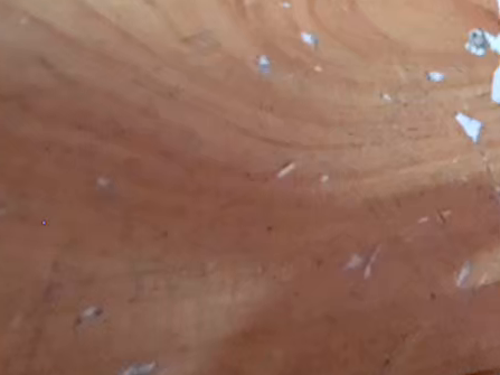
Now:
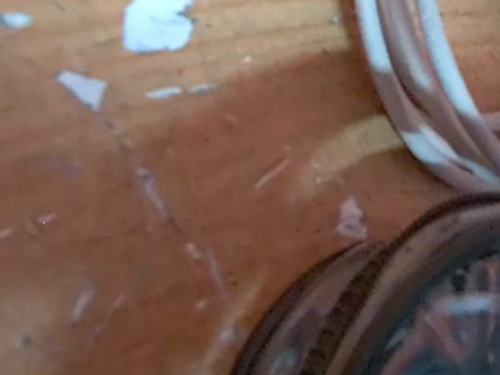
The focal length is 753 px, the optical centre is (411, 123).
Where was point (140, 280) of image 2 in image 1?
[494, 266]
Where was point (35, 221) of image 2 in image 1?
[439, 214]
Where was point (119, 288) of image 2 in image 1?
[483, 269]
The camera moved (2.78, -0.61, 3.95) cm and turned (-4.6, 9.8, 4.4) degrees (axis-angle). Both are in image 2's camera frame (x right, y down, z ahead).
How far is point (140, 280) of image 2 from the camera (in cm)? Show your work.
Match in image 1: (494, 266)
Lens distortion: small, but non-square pixels can throw off triangulation
Depth by eye ≈ 9.6 cm
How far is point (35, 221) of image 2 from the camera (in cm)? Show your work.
Match in image 1: (439, 214)
Lens distortion: small, but non-square pixels can throw off triangulation
Depth by eye ≈ 8.8 cm
